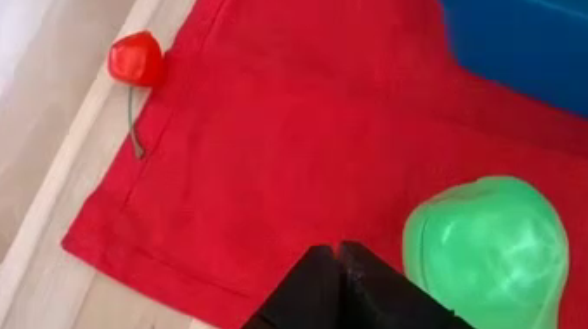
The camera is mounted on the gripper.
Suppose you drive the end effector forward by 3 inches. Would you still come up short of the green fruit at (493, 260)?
no
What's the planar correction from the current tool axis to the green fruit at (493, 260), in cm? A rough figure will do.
5 centimetres right / 2 centimetres down
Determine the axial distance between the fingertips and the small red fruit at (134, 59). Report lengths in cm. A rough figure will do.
15 centimetres
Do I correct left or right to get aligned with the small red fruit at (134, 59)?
left
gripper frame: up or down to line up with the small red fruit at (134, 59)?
up
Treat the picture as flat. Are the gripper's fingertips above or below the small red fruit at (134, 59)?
below
